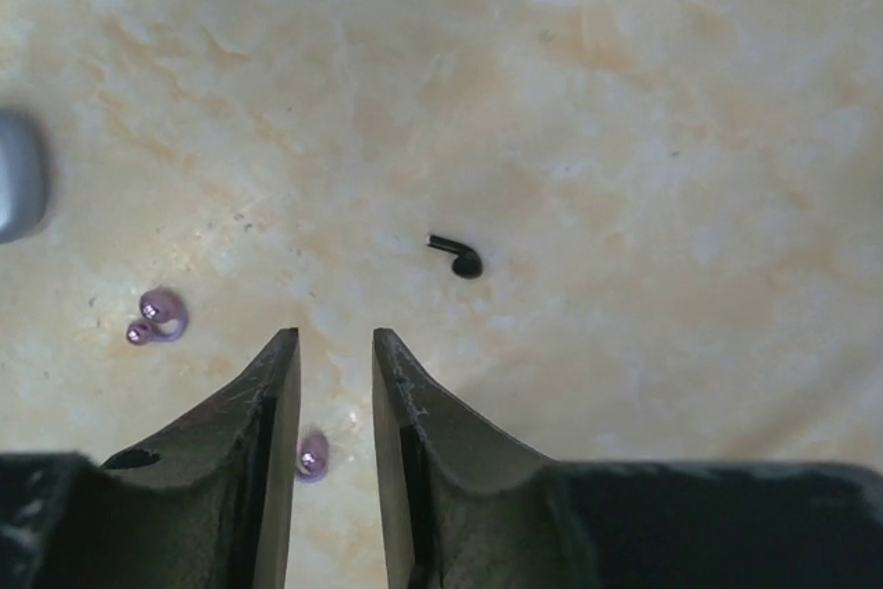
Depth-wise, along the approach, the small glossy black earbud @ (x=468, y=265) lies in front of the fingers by 11.1 cm.
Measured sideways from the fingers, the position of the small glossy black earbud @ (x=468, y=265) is 6.2 cm to the right.
